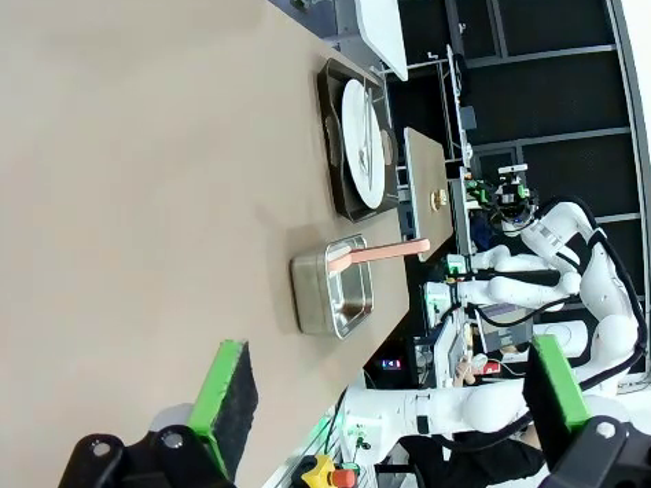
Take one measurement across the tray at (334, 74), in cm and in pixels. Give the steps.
Real span ~ 29.5 cm
Edge pixels: (349, 68), (371, 216)
Span in pixels = sqrt((371 - 349)**2 + (216 - 68)**2) = 150 px
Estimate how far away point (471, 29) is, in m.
4.698
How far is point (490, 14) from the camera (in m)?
4.616
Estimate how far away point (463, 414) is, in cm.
103.9
